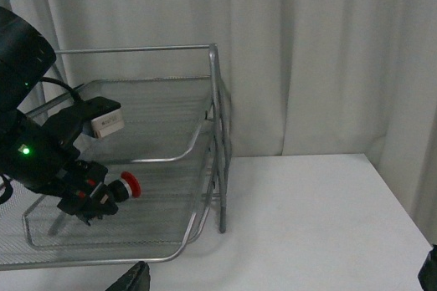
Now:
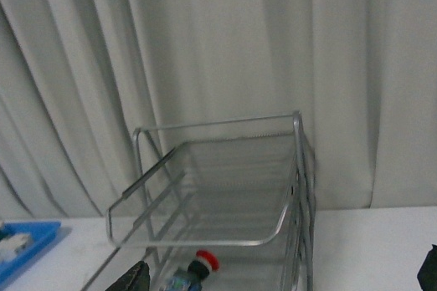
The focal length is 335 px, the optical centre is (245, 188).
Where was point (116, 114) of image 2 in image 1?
hidden
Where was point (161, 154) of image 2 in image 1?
[68, 87]
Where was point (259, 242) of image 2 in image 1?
[173, 158]
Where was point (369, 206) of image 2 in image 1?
[281, 153]
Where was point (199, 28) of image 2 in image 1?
out of view
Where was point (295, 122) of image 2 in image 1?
[211, 54]
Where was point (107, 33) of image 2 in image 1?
out of view
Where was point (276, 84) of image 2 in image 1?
[194, 21]
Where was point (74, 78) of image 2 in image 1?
out of view
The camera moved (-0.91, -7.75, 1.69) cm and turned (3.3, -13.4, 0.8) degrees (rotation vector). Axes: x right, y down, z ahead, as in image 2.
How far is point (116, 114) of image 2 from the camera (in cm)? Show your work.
Same point in image 1: hidden, so can't triangulate
Depth by eye ≈ 68.4 cm
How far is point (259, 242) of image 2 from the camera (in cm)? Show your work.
Same point in image 1: (173, 158)
Lens distortion: small
Corrected for the turn = (173, 158) rotated by (-3.3, 13.4, -0.8) degrees = (252, 178)
Shift in y = 178 − 242 = -64 px
Pixels from centre = 178 − 188 = -10 px
Depth = (focal length × move down − pixels from centre × move ahead) / shift = (335 × (-7.75) − (-10) × 1.69) / (-64) = (-2596.25 − (-16.9)) / (-64) = -2579.35 / (-64) = 40.3 cm
